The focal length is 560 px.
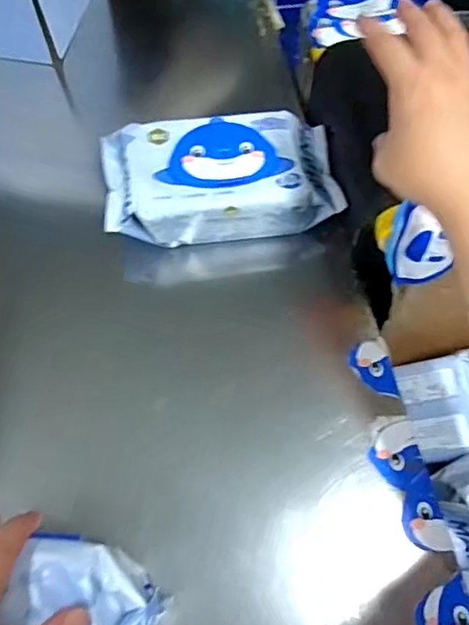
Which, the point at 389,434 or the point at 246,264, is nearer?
the point at 389,434

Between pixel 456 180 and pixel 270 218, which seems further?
pixel 270 218

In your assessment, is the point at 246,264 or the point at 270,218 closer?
the point at 270,218

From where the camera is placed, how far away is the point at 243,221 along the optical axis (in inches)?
20.25

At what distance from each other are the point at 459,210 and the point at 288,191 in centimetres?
20.1

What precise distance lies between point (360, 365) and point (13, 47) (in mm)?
539

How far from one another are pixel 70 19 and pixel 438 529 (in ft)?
2.20

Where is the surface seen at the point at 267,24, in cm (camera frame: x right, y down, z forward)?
(4.5, -38.3, 72.5)

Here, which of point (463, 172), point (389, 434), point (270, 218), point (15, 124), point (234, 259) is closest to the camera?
point (463, 172)

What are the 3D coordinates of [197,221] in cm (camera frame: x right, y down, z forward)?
(-3.2, -8.2, 50.2)

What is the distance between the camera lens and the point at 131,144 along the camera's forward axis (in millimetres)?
512

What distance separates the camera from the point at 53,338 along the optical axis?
1.02m

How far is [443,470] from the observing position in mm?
553

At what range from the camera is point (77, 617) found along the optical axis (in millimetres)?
313

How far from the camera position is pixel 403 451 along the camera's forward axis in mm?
459

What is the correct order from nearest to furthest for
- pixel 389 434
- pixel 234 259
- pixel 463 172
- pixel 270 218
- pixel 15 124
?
1. pixel 463 172
2. pixel 389 434
3. pixel 270 218
4. pixel 234 259
5. pixel 15 124

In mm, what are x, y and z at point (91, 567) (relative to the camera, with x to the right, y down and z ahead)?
(-82, 146, 332)

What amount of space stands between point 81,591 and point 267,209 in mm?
328

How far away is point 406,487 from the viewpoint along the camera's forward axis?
17.66 inches

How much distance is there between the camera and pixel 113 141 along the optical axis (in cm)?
53.0

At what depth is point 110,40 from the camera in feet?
2.58

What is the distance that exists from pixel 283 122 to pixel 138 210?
167 mm

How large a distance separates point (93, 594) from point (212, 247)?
1.069ft
